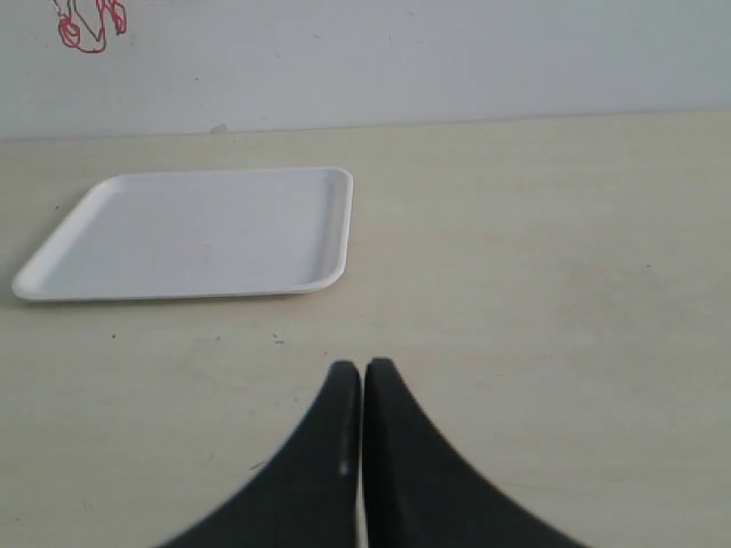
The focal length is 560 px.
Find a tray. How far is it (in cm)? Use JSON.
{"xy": [252, 231], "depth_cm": 49.2}
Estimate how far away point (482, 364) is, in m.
0.352
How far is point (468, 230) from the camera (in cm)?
47.4
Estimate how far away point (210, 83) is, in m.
0.648
